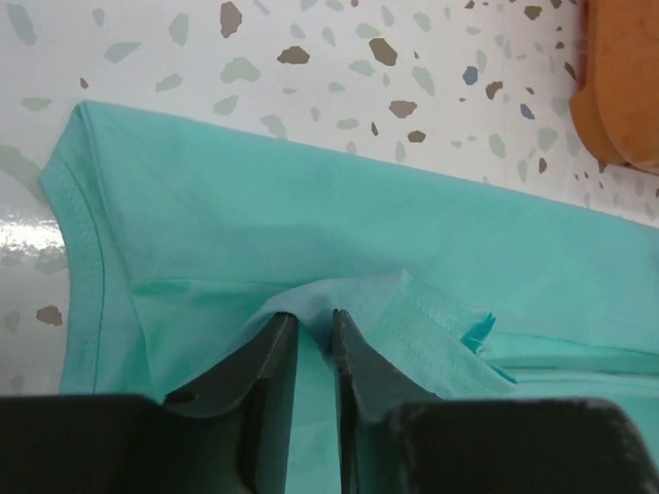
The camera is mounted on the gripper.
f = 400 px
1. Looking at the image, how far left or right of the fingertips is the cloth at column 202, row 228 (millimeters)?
Close to 60 millimeters left.
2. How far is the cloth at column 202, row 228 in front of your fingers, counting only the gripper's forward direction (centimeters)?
6.5 centimeters.
